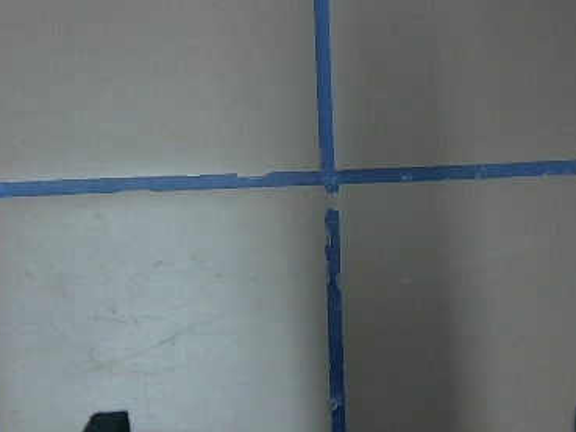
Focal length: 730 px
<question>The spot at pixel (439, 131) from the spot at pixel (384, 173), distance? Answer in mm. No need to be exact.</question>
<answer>47 millimeters</answer>
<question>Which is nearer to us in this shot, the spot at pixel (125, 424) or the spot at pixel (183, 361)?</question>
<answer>the spot at pixel (125, 424)</answer>
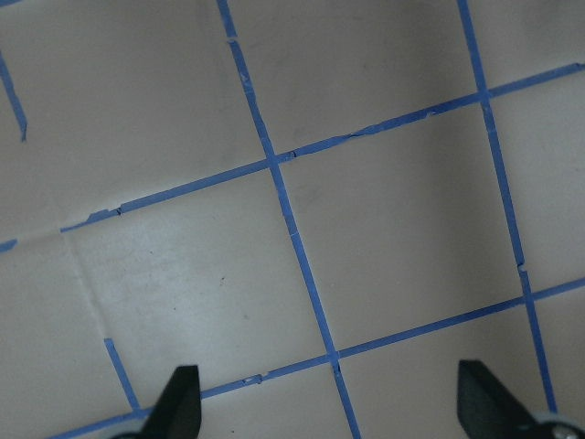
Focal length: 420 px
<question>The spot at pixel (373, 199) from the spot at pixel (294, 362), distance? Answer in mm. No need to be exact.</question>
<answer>216 millimeters</answer>
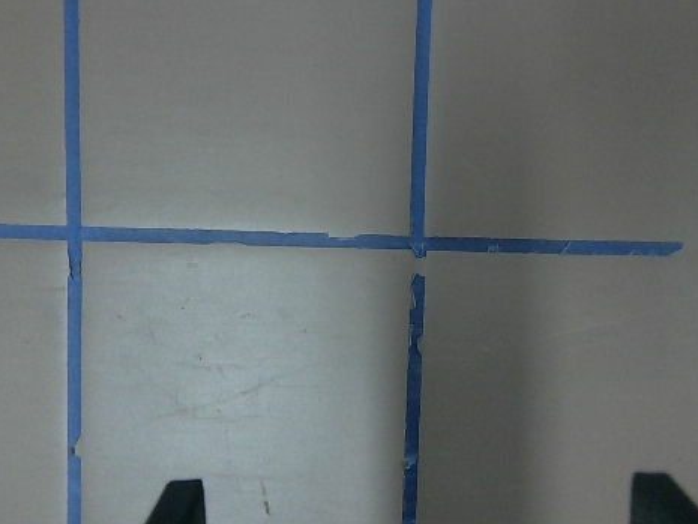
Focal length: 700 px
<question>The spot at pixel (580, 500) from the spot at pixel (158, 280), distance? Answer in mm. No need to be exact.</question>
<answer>344 millimeters</answer>
